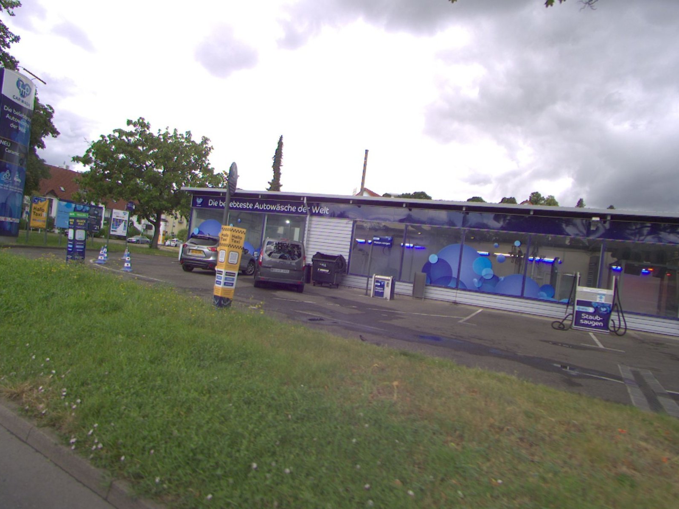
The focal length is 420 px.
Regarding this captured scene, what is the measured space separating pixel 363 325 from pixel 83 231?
7269 millimetres

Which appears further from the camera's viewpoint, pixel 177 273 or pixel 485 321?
pixel 177 273

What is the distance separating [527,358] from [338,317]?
424 cm

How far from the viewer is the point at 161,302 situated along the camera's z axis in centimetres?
713

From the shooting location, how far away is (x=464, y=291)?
1717 cm

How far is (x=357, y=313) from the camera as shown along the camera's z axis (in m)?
11.4

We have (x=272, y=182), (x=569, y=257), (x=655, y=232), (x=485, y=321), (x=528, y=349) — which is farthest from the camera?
(x=272, y=182)

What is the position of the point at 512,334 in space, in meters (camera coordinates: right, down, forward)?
(4.63, 2.07, 11.09)

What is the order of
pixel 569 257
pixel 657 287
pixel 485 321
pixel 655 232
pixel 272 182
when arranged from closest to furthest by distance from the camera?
pixel 485 321 < pixel 655 232 < pixel 657 287 < pixel 569 257 < pixel 272 182

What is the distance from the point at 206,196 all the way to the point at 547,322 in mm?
17877

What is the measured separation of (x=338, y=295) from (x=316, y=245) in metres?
4.79

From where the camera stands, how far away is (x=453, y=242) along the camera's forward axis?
1933 centimetres

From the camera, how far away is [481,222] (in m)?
17.0

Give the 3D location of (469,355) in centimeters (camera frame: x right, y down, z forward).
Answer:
(226, 169, 722)

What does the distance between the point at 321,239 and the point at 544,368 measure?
549 inches

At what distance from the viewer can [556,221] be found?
1588 cm

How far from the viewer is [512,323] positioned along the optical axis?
13.6 m

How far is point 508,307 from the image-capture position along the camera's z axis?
646 inches

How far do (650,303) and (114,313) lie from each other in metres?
20.6

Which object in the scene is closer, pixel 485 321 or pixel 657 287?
pixel 485 321

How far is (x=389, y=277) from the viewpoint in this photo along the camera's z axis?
54.7 ft

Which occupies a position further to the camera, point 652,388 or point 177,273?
point 177,273

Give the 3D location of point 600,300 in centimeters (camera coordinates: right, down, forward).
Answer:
(837, 143, 1332)
